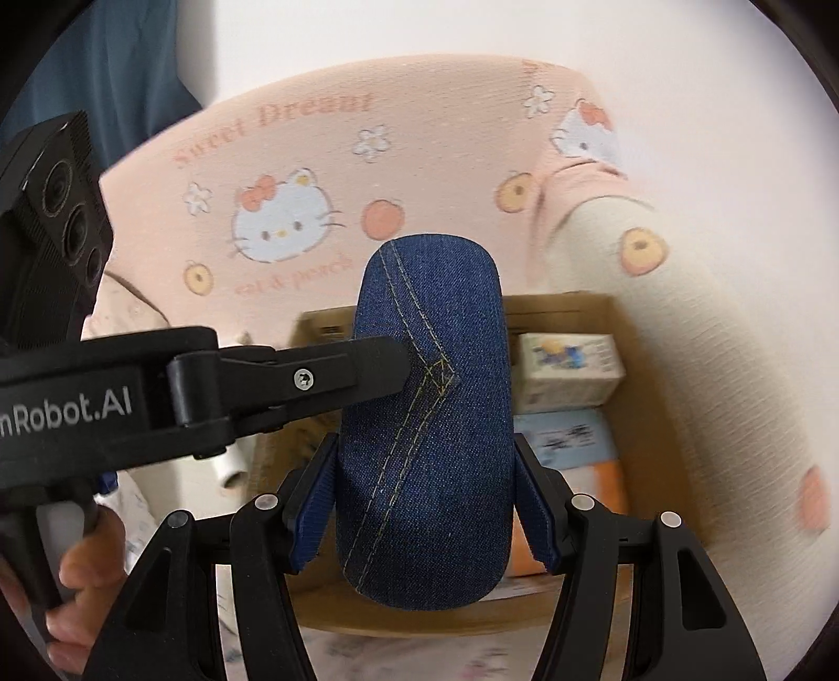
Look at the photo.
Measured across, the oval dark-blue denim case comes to 0.058 m.
